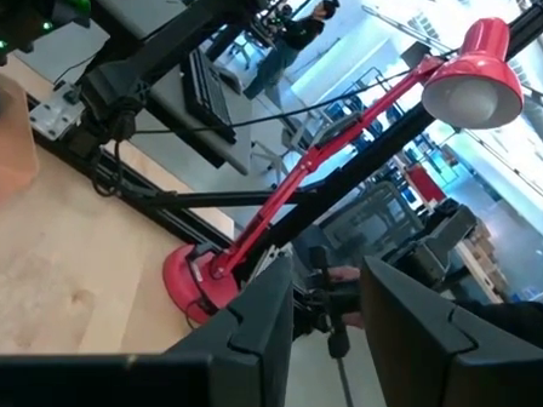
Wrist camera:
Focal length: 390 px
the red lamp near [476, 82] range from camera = 0.457 m
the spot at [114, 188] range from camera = 0.663 m
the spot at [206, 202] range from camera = 0.694 m
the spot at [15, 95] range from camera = 0.562 m
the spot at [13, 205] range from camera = 0.509 m
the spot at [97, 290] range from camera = 0.521 m
